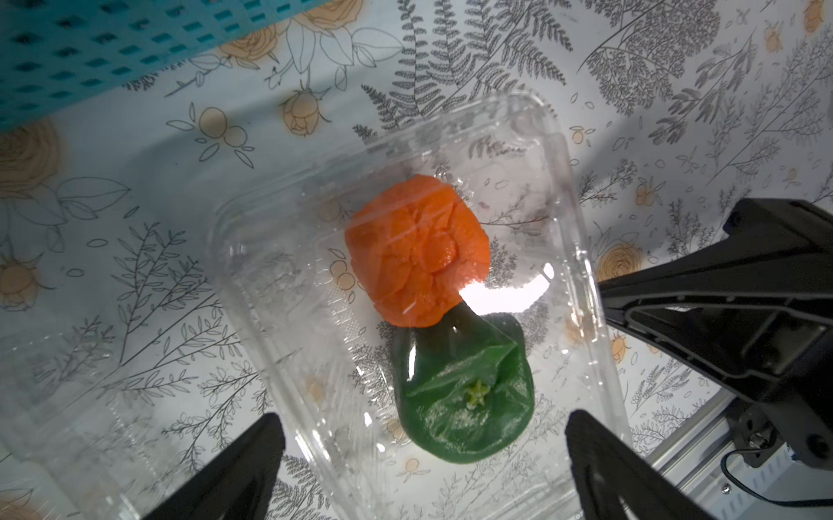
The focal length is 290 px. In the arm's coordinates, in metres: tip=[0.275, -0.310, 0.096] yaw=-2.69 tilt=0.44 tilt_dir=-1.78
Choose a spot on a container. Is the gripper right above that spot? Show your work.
Container: pixel (313, 329)
Going straight down, the gripper lands at: (384, 334)
Offset right in the image ≈ -0.038 m
Offset up in the image ≈ 0.007 m
Image right, in the arm's axes = (cos(yaw), sin(yaw)) = (cos(-2.69), sin(-2.69)) = (-0.900, -0.436)
Image up, in the arm's axes = (-sin(yaw), cos(yaw)) = (0.436, -0.900)
Move = offset right · image right + offset up · image up = -0.038 · (-0.900, -0.436) + 0.007 · (0.436, -0.900) = (0.037, 0.010) m
Target = tip + move = (0.275, -0.310) + (0.037, 0.010) = (0.312, -0.300) m
Length of the move = √(0.037² + 0.010²) = 0.038 m
Lined up (within 0.02 m)? 0.038 ≥ 0.02, so no
